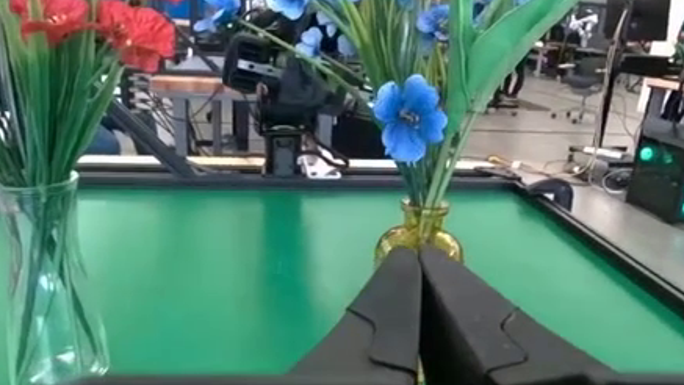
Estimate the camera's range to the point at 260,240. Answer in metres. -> I'd say 0.582 m.
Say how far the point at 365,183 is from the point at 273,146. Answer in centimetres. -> About 15.2 cm.
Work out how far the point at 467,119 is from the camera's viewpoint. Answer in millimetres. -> Its depth is about 310 mm.
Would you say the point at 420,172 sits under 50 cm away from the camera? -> Yes.
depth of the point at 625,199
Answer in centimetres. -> 341.4 cm.
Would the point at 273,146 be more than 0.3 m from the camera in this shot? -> Yes.
